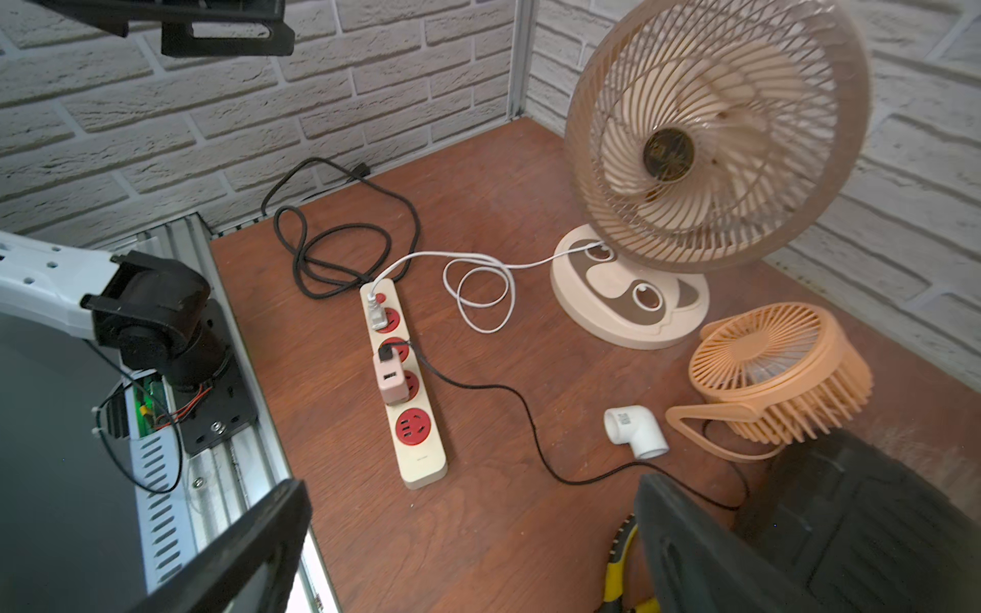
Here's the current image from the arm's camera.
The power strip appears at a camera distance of 339mm.
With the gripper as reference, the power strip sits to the left.
